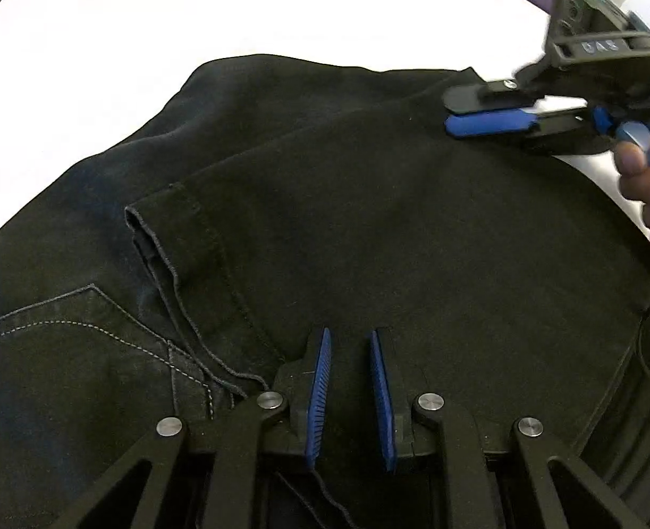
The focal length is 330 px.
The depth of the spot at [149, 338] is 0.136 m.
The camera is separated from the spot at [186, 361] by 0.132 m.
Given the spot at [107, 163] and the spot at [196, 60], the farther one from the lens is the spot at [196, 60].
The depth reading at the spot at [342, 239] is 0.165 m.
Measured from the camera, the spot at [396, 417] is 0.089 m away.
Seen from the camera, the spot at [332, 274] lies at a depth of 0.159 m.
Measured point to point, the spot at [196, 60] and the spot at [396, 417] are 0.281 m apart.
